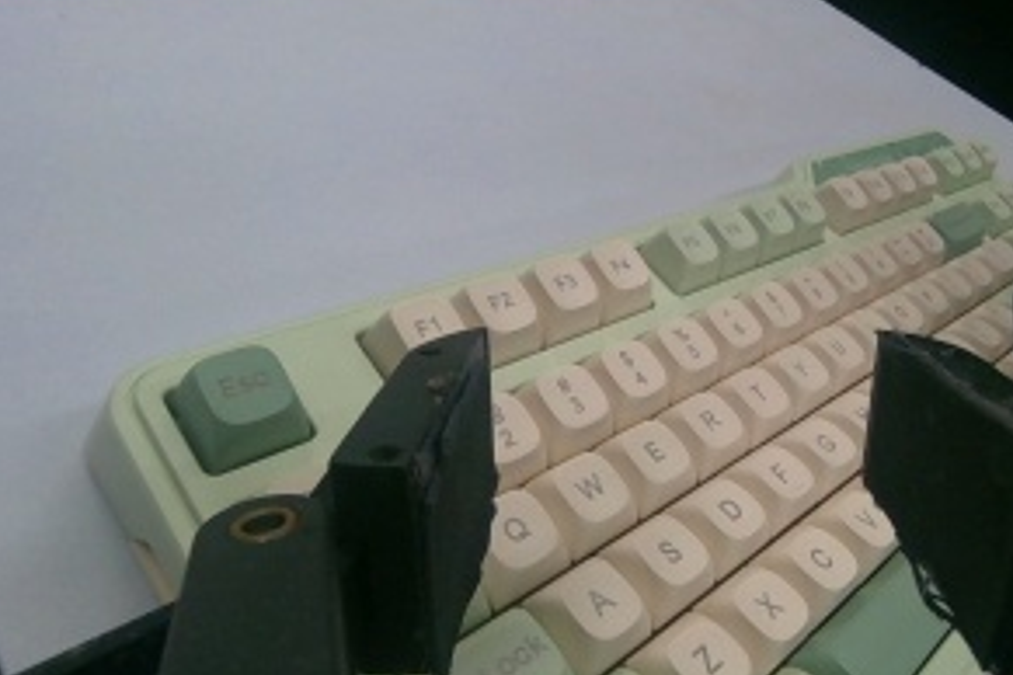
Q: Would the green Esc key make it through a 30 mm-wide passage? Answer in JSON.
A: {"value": true}
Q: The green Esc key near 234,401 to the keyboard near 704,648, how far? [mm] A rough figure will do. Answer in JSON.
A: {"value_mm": 91}
